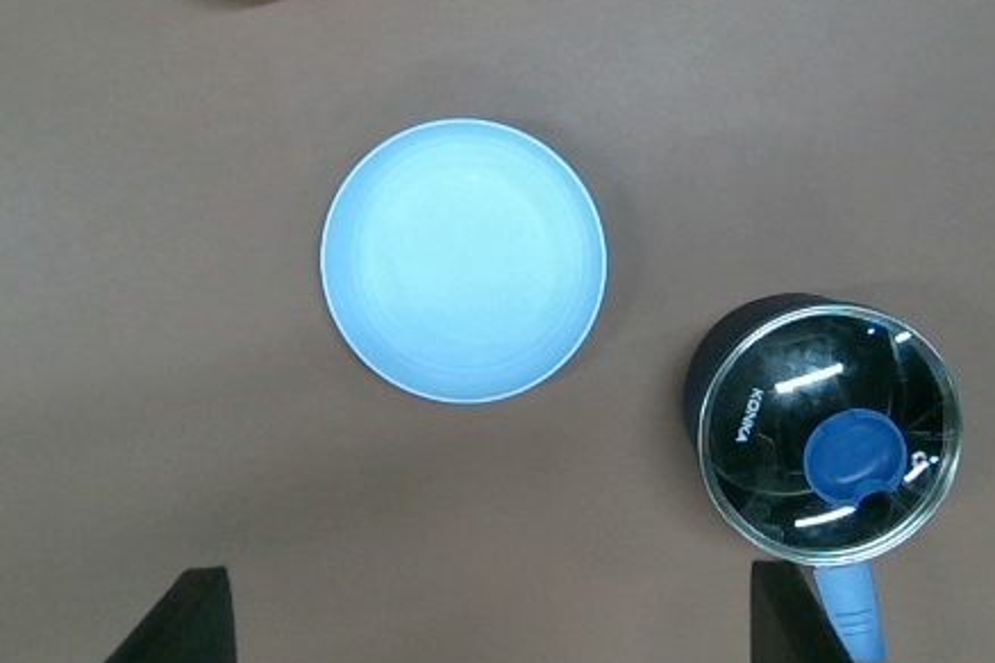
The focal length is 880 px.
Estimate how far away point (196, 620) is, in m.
0.134
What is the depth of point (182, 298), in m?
0.636
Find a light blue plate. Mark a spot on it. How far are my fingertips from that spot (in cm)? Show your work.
Where the fingertips would meet: at (493, 580), depth ≈ 16.4 cm
Light blue plate: at (464, 259), depth ≈ 63.1 cm
Forward = object depth - fingertip depth = 63.1 - 16.4 = 46.7 cm
Right of the fingertips ≈ -5.1 cm
Down from the fingertips ≈ -6.0 cm
Distance = √(forward² + right² + down²) = √(46.7² + (-5.1)² + (-6.0)²) = 47.4 cm
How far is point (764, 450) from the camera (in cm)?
54.3
